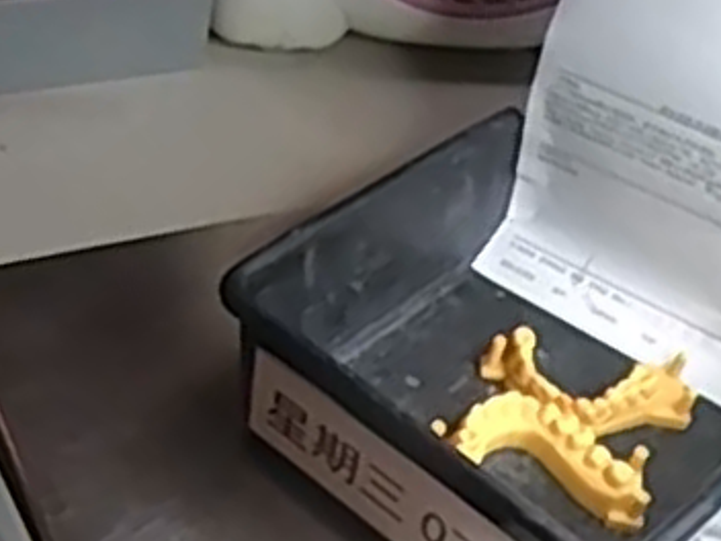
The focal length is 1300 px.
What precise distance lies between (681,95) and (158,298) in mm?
211

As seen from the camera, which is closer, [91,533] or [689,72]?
[91,533]

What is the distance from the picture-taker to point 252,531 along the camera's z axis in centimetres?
43.1

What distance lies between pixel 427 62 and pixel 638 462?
291 mm

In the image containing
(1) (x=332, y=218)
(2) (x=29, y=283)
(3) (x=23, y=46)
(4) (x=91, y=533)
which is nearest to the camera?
(4) (x=91, y=533)

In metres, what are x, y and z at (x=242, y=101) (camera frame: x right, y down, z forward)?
(-0.058, -0.082, 0.634)

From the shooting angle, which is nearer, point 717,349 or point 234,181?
point 717,349

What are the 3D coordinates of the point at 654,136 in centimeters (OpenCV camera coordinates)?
(10.9, -5.0, 49.8)

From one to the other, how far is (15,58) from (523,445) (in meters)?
0.302

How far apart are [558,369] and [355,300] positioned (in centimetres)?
8.8

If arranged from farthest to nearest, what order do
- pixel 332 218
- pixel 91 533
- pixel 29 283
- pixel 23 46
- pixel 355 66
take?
pixel 355 66
pixel 23 46
pixel 29 283
pixel 332 218
pixel 91 533

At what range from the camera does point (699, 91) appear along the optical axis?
481mm

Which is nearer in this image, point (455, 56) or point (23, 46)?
point (23, 46)

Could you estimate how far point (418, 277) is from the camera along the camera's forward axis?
52.1 cm

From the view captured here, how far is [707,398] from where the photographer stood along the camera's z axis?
49.9cm

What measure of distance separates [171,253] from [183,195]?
0.112 meters

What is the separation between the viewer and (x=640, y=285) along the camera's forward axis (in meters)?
0.534

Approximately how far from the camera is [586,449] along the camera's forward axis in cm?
46.1

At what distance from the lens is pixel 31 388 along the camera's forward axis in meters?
0.463

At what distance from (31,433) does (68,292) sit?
2.94 inches

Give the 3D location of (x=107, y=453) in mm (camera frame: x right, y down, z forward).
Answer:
(-89, 65, 450)

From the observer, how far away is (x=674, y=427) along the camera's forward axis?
0.498m

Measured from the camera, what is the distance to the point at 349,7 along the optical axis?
65.9 cm
